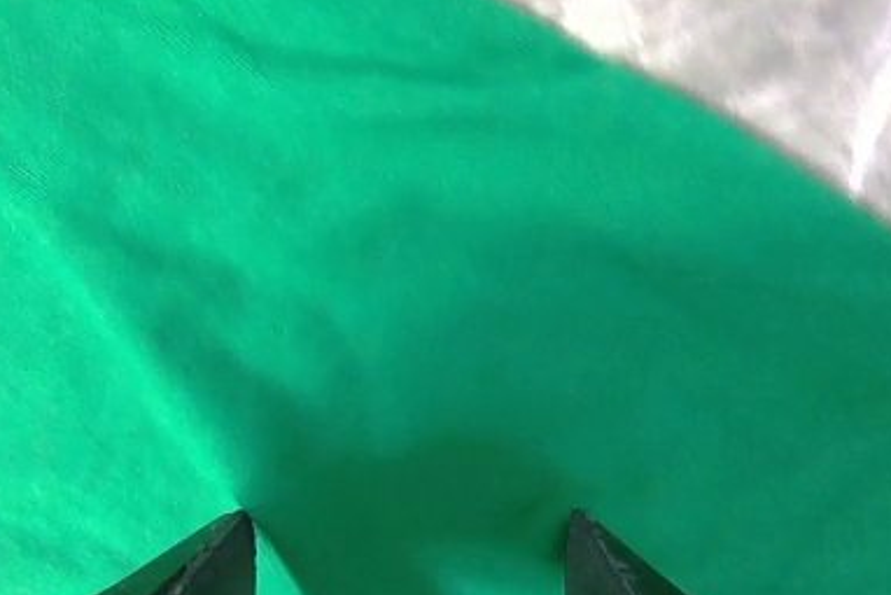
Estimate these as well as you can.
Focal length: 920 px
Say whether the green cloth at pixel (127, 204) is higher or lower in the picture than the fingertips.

higher

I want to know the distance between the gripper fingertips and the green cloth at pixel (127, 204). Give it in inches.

2.6 inches

